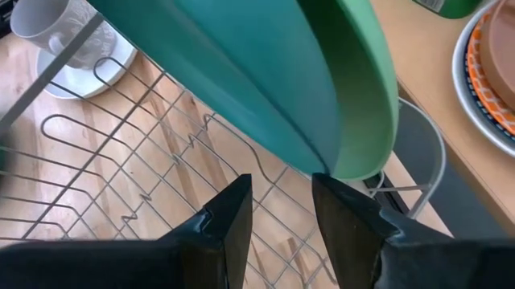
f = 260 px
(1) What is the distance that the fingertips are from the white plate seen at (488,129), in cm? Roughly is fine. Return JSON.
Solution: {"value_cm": 26}
